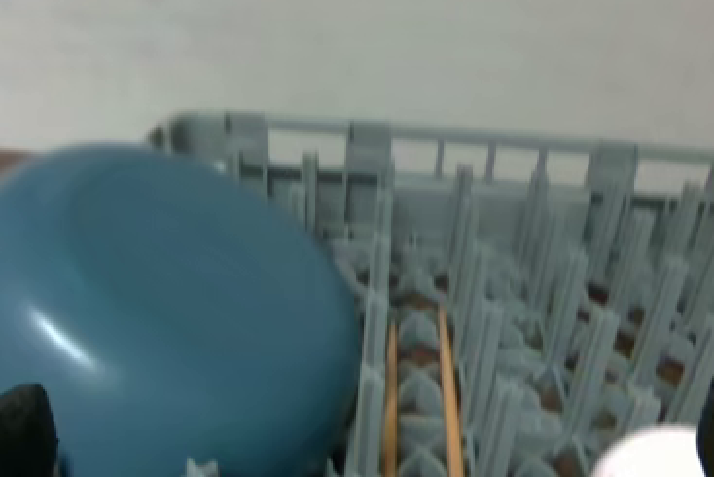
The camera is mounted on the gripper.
**Question:** The blue plate near (127,287) is to the right of the end effector, true? Answer in JSON.
**Answer:** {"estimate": false}

**Question:** I want to know how far the blue plate near (127,287) is from the camera. I need it in millimetres. Answer in JSON.
**Answer:** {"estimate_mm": 237}

